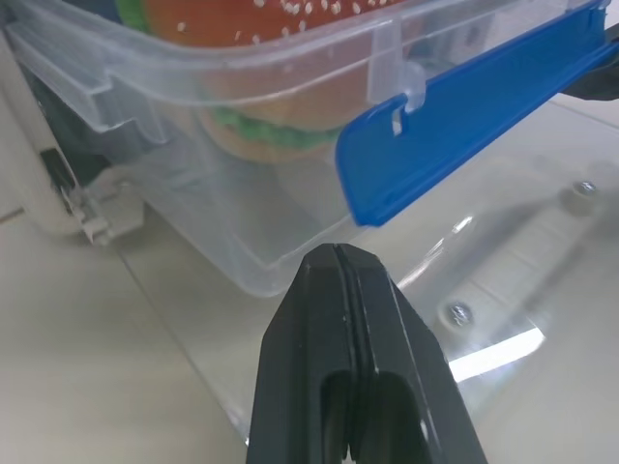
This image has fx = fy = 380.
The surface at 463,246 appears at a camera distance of 0.186 m.
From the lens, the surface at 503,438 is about 0.125 m away.
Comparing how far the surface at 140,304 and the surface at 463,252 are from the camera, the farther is the surface at 463,252.
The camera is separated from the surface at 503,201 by 0.209 m.
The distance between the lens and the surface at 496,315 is 0.159 m.
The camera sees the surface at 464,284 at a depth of 0.171 m.
